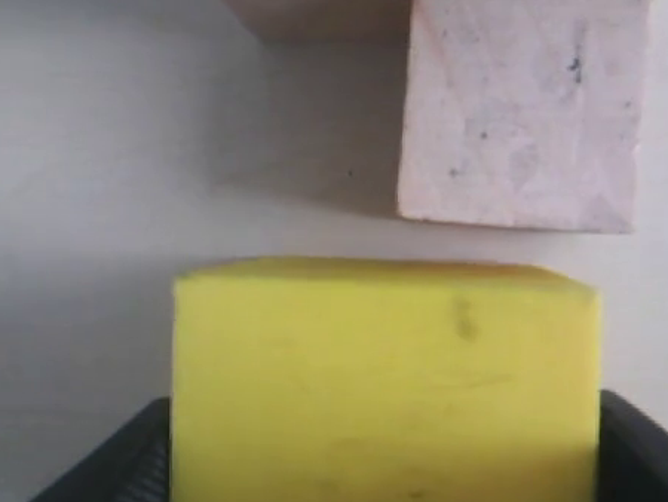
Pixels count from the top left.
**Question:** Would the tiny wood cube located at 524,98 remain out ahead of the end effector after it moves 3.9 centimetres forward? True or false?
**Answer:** false

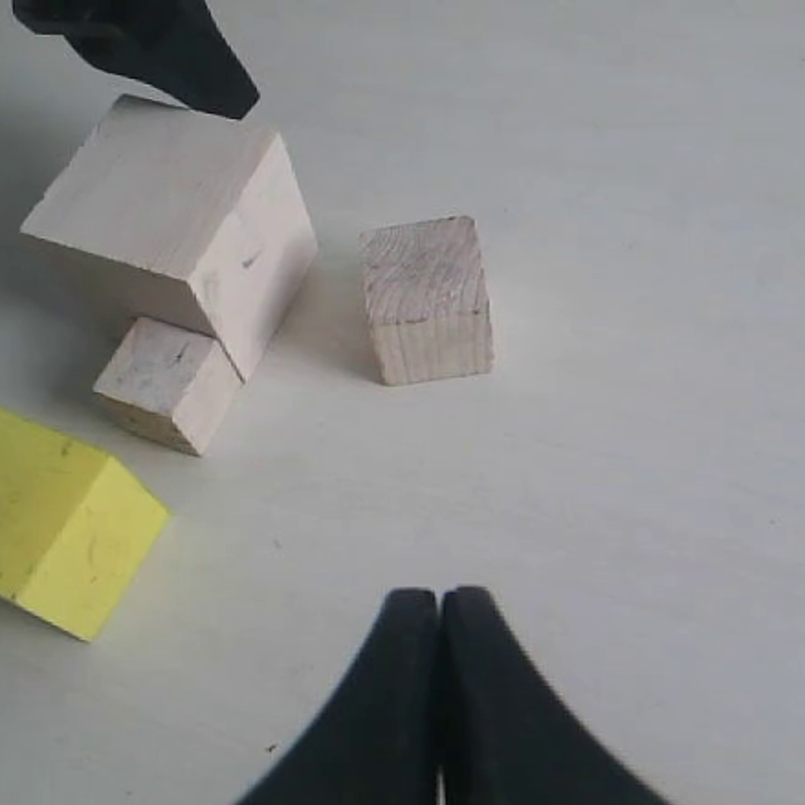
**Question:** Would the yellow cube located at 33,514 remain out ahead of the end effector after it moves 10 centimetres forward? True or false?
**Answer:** true

